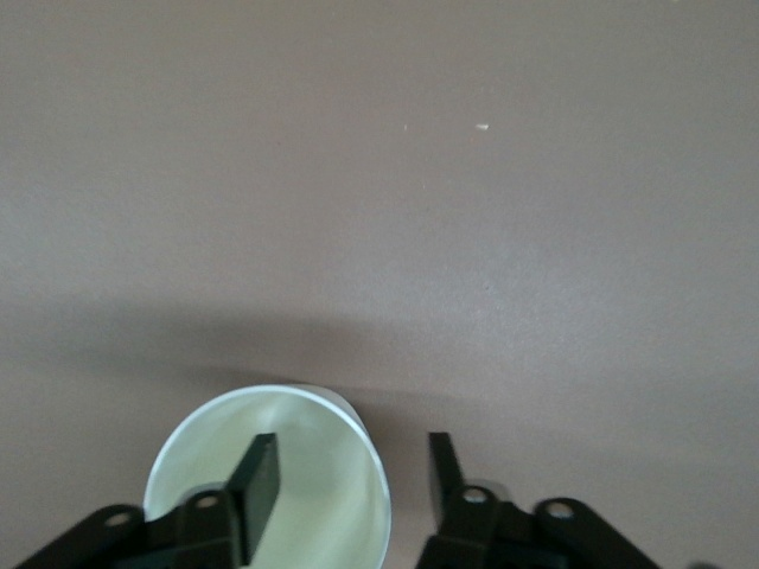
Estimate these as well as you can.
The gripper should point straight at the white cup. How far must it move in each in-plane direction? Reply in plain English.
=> In its own frame, the gripper should go toward the white cup by 1.2 centimetres to the left and 4.9 centimetres down.
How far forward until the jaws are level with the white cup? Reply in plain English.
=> The fingertips would come level with the white cup after a forward move of 3.8 centimetres.
